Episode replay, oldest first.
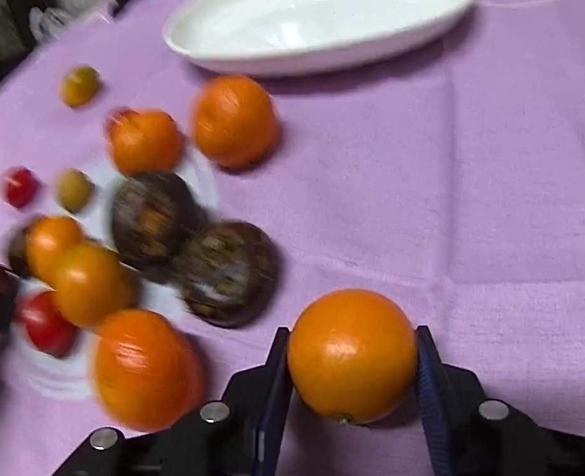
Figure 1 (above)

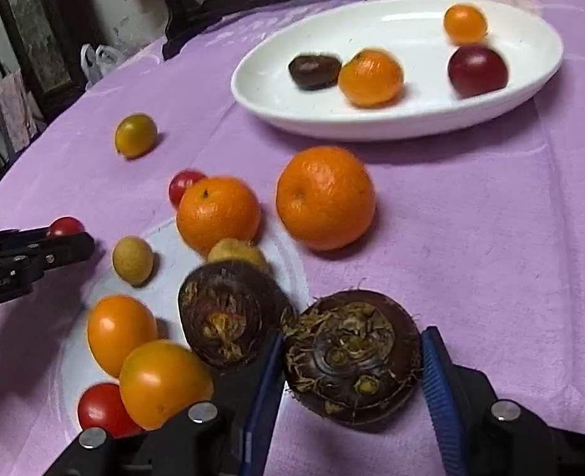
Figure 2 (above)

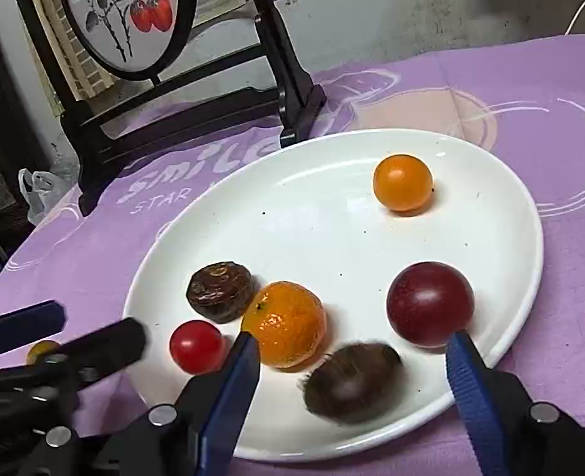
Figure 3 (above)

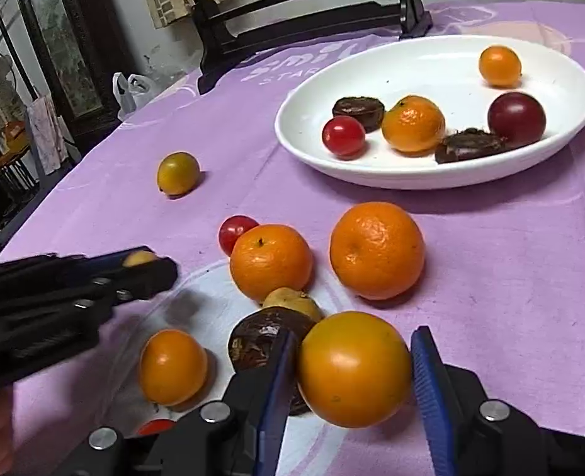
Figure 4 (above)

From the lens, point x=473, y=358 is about 14.3 cm away.
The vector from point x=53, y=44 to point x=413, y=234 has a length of 196.1 cm.
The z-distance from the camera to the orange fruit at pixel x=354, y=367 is 10.4 cm.
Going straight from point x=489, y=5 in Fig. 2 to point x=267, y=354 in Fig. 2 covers 35.6 cm.
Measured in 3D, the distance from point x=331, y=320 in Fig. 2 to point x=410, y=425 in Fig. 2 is 4.8 cm.
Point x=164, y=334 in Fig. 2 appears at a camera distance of 18.1 cm.
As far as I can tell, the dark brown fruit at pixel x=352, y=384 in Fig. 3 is 14.3 cm from the camera.
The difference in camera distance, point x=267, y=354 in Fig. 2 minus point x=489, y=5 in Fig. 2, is -17.6 cm.
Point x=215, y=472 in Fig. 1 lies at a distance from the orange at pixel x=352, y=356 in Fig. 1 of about 4.5 cm.
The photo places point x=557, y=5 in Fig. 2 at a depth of 28.3 cm.
